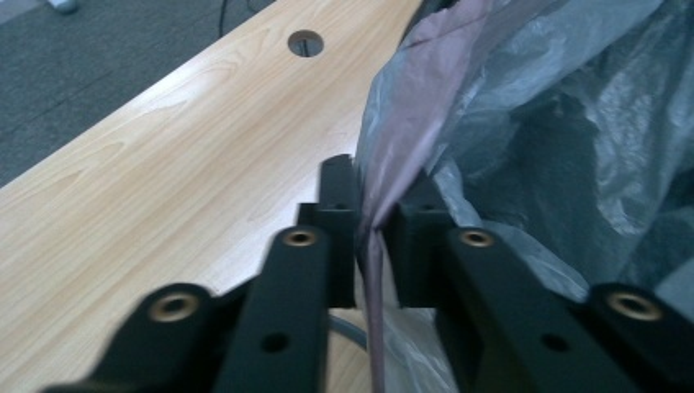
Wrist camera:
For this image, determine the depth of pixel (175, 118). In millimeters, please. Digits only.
417
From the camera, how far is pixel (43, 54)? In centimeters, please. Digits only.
117.2
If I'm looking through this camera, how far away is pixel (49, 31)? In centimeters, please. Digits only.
121.2
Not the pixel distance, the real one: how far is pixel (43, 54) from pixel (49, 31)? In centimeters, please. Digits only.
10.3
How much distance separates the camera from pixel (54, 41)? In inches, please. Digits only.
47.2
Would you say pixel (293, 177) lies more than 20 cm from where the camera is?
Yes
